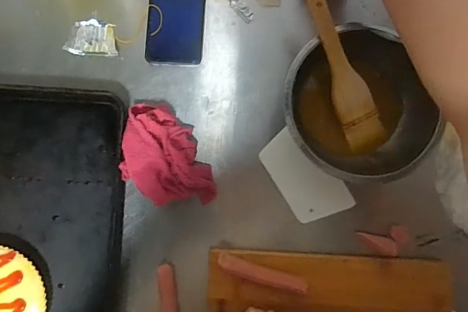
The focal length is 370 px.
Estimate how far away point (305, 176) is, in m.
0.48
